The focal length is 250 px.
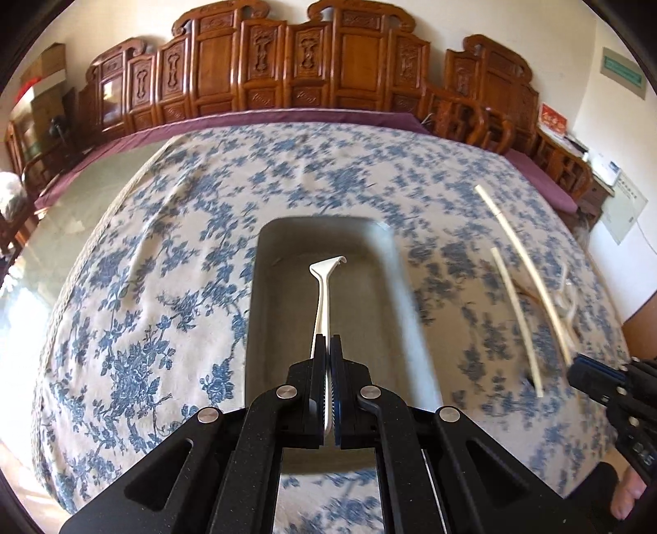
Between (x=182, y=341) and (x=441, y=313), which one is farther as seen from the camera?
(x=441, y=313)

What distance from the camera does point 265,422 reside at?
0.07 meters

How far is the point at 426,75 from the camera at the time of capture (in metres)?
0.88

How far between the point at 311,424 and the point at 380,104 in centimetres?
132.0

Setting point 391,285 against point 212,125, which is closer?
point 391,285

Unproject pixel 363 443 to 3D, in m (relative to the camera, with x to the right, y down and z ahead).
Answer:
(0.011, 0.050, 0.066)

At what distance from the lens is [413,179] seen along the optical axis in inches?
15.84

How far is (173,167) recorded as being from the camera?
396mm

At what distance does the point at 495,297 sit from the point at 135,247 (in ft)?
1.54

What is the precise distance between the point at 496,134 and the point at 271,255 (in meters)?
0.97

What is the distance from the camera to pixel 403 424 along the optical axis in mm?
64

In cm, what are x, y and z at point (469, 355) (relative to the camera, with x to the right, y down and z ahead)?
(14.0, 7.5, 21.3)

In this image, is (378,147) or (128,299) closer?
(128,299)

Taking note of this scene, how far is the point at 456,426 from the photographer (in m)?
0.06

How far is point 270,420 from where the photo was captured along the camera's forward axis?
0.07 metres

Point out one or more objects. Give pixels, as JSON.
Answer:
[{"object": "cream plastic fork", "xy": [325, 288]}]

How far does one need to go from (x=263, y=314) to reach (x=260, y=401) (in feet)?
0.45

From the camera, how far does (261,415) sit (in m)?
0.07
